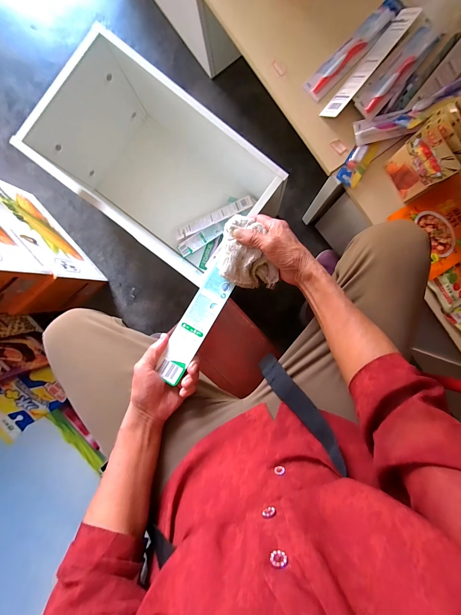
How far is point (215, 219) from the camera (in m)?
0.756
